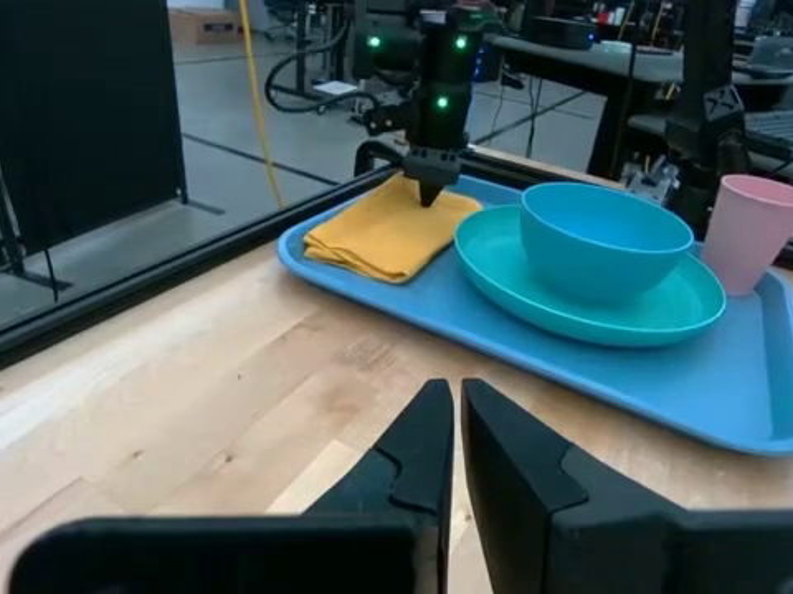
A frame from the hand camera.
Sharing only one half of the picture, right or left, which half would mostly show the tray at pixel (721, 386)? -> Right
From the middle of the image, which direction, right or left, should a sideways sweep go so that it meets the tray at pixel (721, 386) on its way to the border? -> Right
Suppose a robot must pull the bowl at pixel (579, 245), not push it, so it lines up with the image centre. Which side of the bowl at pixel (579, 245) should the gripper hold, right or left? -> Left
